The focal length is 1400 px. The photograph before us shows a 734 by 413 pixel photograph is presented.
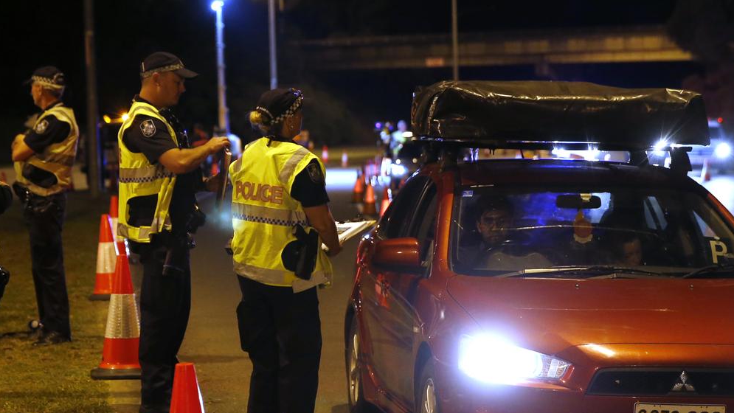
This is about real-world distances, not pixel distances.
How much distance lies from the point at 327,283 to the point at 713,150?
1660 inches

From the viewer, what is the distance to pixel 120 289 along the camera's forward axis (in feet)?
30.6

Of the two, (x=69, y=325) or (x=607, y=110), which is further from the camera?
(x=69, y=325)

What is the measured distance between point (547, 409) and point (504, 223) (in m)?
1.63

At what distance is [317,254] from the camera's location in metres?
6.67

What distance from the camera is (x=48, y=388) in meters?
8.83

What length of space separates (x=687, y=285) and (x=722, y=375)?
798 mm

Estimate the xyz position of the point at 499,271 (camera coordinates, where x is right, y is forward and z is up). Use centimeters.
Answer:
(61, 649, -30)

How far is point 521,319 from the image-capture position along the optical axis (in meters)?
5.73

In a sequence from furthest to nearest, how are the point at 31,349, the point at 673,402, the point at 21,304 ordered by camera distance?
the point at 21,304 > the point at 31,349 > the point at 673,402

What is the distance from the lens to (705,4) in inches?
2795

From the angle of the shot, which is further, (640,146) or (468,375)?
(640,146)

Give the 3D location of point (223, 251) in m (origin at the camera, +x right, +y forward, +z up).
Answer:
(-1.89, 18.48, -0.59)

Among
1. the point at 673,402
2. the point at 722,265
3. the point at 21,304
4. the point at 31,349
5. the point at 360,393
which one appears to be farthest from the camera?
the point at 21,304

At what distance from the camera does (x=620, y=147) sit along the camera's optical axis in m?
7.68

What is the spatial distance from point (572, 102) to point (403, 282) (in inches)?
55.1

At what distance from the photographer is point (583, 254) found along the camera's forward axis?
268 inches

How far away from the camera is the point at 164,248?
8.07 m

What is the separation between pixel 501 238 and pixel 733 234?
3.71 feet

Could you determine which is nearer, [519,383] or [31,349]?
[519,383]

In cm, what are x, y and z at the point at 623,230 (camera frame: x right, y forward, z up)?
(129, 701, -12)

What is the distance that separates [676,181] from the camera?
23.3ft

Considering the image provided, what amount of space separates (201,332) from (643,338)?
665 cm
